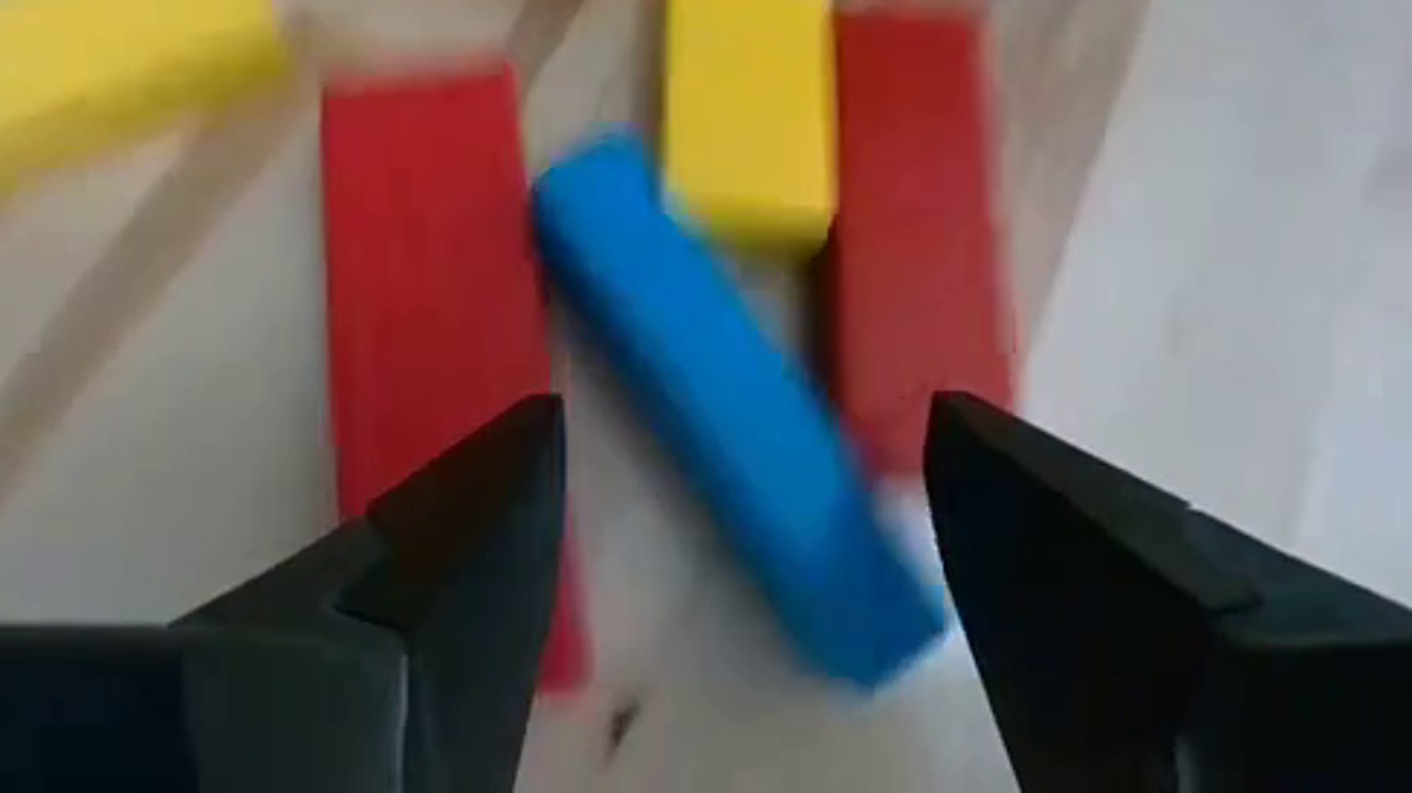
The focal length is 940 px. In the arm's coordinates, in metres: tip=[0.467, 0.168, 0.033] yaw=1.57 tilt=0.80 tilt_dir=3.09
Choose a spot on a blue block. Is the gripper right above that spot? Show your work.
Blue block: at (716, 403)
Where the gripper would land: (736, 456)
Gap right in the image ≈ -0.003 m
Gap up in the image ≈ 0.007 m
Image right, in the arm's axes = (cos(yaw), sin(yaw)) = (cos(1.57), sin(1.57)) = (0.001, 1.000)
Image up, in the arm's axes = (-sin(yaw), cos(yaw)) = (-1.000, 0.001)
Move = gap right · image right + gap up · image up = -0.003 · (0.001, 1.000) + 0.007 · (-1.000, 0.001) = (-0.007, -0.003) m
New position = tip + move = (0.467, 0.168) + (-0.007, -0.003) = (0.460, 0.165) m
Distance to move = √((-0.007)² + (-0.003)²) = 0.008 m
Lined up (within 0.02 m)? 0.008 < 0.02, so yes
